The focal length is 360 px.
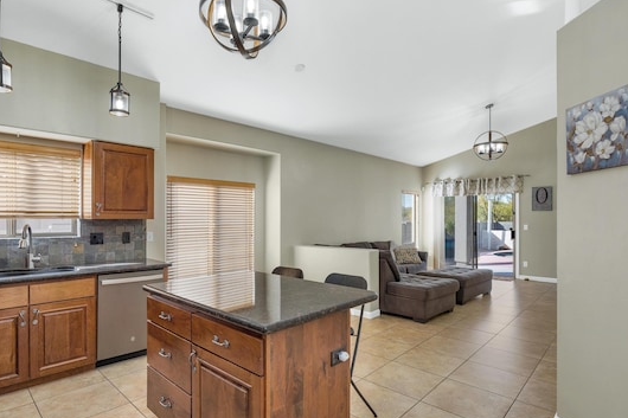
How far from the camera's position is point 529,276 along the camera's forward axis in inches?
312

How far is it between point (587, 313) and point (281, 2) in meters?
2.40

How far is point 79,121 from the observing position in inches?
128

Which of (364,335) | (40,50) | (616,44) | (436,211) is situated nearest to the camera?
(616,44)

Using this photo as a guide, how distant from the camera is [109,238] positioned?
368 centimetres

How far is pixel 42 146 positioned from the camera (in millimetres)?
3313

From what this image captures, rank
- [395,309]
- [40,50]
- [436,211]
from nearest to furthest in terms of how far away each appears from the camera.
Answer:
[40,50] < [395,309] < [436,211]

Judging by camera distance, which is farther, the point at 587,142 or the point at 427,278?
the point at 427,278

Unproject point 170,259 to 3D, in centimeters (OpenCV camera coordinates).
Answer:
(-191, 68, 469)

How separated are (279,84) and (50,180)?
99.3 inches

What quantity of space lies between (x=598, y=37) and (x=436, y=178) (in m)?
7.53

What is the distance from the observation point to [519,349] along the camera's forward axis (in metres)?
3.81

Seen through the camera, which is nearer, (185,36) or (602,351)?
(602,351)

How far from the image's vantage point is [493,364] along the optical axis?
3.43 metres

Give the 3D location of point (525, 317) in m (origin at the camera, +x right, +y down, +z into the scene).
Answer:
(2.87, 1.49, 5.03)

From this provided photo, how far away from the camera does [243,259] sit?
18.2 feet

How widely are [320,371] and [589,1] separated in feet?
12.6

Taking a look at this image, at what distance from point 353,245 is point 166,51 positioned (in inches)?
174

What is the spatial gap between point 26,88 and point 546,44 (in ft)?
16.8

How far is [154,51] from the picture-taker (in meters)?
3.30

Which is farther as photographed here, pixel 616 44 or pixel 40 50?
pixel 40 50

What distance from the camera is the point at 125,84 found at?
3552mm

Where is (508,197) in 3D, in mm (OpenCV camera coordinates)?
(4377, -254, 8396)
